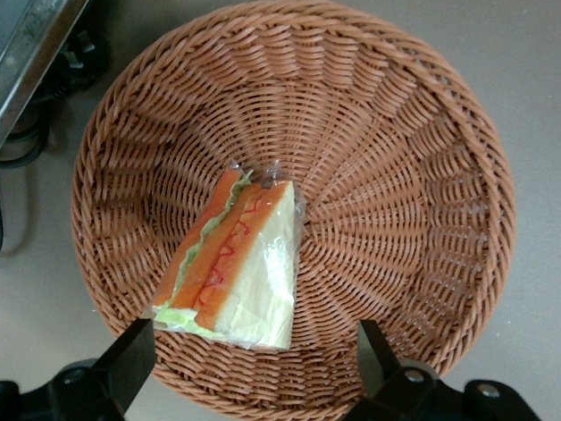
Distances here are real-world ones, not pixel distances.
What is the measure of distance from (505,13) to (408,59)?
0.101 m

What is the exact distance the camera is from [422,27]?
23.9 cm

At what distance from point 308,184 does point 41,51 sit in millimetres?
179

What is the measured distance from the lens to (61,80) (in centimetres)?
25.1

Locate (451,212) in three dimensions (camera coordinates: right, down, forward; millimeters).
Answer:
(116, 1, 234)

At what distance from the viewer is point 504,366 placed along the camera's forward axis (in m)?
0.292

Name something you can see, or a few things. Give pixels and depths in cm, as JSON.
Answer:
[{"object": "basket", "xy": [415, 174], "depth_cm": 24.6}, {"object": "sandwich", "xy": [234, 264], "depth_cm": 18.1}]

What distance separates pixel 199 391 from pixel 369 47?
0.267m

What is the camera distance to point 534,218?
261 mm

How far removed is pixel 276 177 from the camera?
25.7cm

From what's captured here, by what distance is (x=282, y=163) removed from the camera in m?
0.254

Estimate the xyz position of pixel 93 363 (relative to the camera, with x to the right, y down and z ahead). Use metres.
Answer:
(-0.062, 0.051, 0.114)

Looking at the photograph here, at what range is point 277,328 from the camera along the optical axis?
22.7cm

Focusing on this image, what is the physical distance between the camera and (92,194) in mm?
242

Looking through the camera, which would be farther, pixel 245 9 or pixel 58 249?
pixel 58 249

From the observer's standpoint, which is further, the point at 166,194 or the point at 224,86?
the point at 166,194

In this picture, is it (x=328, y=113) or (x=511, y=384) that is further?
(x=511, y=384)

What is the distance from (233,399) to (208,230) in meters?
0.149
